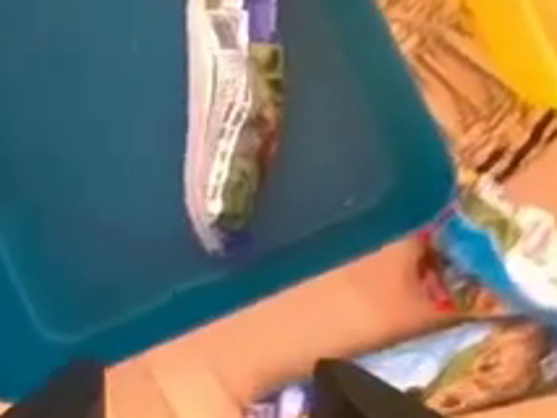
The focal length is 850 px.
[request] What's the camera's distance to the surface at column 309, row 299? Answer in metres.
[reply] Roughly 0.362 m from the viewpoint.
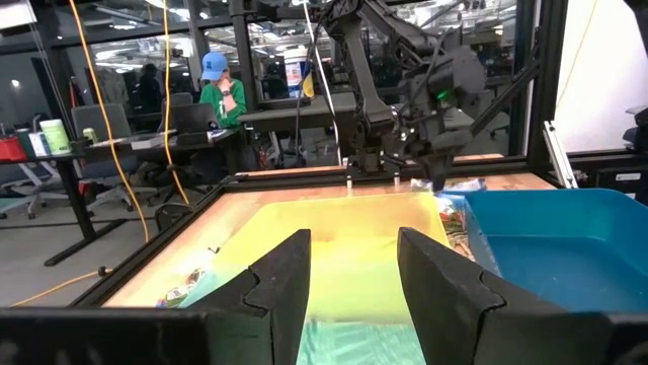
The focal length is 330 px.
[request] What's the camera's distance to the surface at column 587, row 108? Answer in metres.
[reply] Roughly 0.856 m from the viewpoint.
